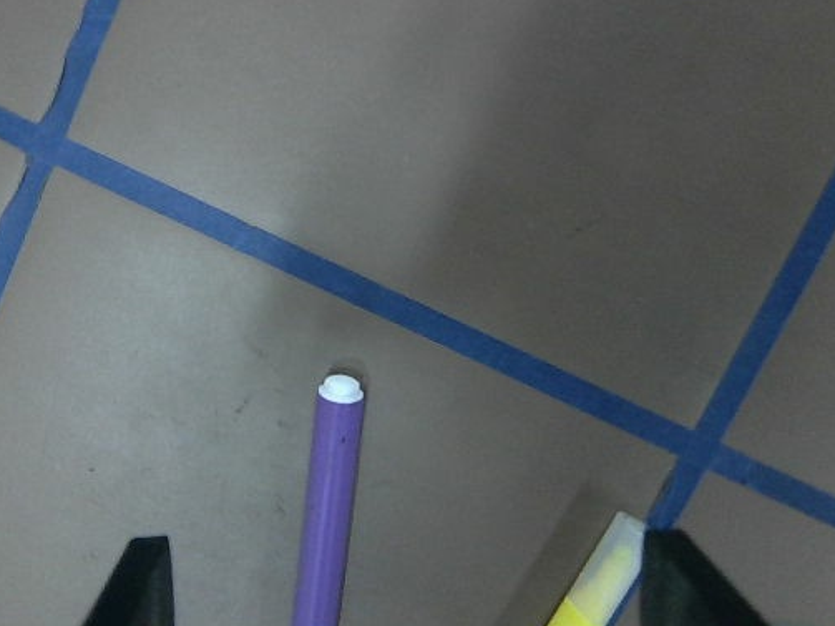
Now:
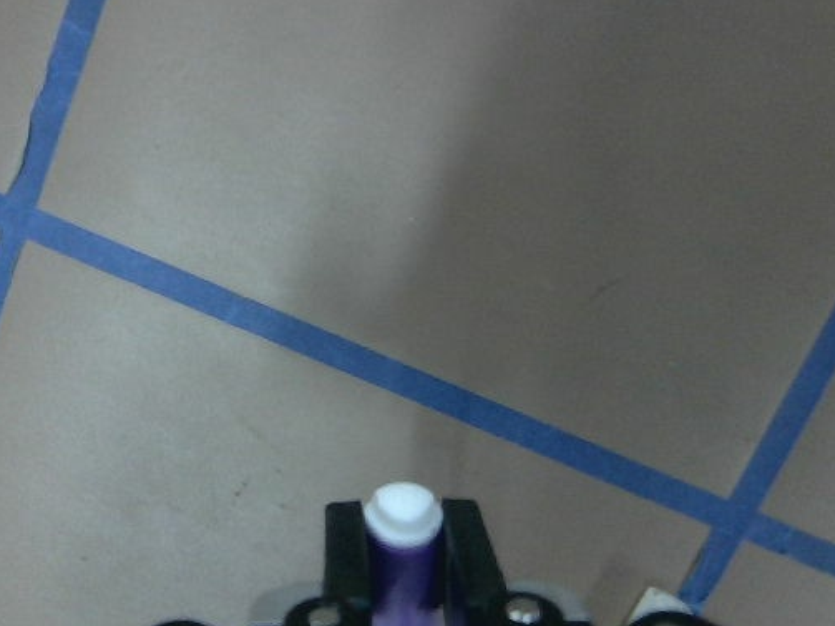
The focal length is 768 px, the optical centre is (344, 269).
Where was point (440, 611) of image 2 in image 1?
on the gripper
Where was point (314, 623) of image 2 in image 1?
on the gripper
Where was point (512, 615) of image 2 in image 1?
on the gripper
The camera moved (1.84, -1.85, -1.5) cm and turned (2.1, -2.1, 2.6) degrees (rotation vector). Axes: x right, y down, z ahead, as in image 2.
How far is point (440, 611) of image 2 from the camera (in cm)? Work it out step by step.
Same point in image 1: it moves with the camera, so can't triangulate
Estimated depth ≈ 14.9 cm
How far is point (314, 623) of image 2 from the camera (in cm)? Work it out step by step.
Same point in image 1: it moves with the camera, so can't triangulate
Estimated depth ≈ 11.1 cm
